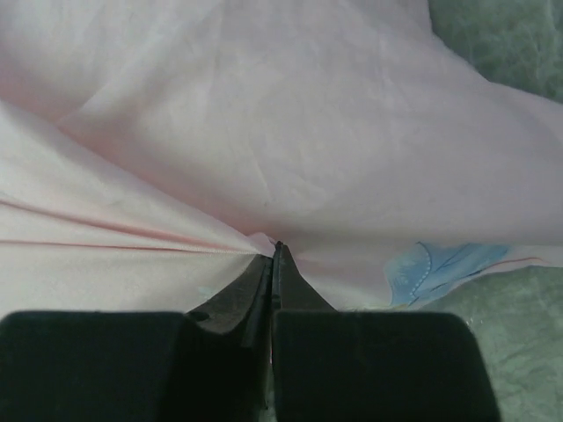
**How much distance separates the camera from the pink pillowcase @ 264,114? Roughly is fine.**
It's about 22 cm away.

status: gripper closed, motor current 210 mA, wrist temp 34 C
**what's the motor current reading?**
The motor current is 210 mA.

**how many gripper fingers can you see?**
two

**Give me the range from the camera to the spot at pixel 385,101. Roughly is fine.**
That's 21 cm.

**I need to know: is the spot at pixel 194,99 nearer the camera than the spot at pixel 336,337 is? (Y/N)**
N.

**What's the camera's distance to the spot at pixel 408,53? Roughly is fine.**
Its depth is about 22 cm.

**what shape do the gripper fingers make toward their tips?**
They taper to a narrow point where they meet.

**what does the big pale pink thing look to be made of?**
thin woven fabric

